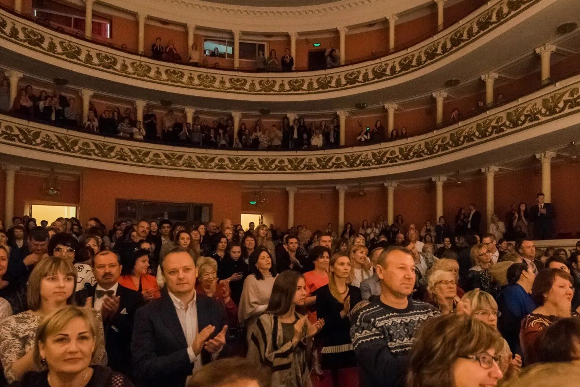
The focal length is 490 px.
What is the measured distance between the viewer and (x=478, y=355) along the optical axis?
154 centimetres

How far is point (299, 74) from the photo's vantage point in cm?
1592

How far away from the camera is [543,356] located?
211cm

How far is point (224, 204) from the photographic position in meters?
15.8

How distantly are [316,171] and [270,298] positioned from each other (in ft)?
41.9

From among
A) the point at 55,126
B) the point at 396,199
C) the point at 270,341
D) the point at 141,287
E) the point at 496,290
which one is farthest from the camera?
the point at 396,199

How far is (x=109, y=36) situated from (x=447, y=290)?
15045 millimetres

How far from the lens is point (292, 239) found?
7030mm

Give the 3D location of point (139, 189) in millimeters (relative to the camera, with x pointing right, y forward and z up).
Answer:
(-4578, 14596, 115)

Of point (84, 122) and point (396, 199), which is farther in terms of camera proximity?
point (396, 199)

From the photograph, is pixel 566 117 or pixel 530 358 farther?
pixel 566 117

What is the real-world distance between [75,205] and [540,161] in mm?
12639

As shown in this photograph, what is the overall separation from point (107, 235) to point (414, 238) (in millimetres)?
6068

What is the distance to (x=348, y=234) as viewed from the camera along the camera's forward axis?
49.0 ft

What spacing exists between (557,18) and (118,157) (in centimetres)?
1143

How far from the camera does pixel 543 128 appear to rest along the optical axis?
1043cm

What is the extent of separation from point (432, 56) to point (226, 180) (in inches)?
285

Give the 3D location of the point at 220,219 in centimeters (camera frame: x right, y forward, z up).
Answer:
(-228, 1574, -84)

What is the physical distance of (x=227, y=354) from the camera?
11.1ft

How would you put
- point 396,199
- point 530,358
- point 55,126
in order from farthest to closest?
point 396,199 → point 55,126 → point 530,358

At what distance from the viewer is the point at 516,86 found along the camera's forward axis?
13462mm

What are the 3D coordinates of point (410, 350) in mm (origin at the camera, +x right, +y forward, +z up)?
(512, 2116, -671)

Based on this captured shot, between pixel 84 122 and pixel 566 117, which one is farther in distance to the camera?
pixel 84 122
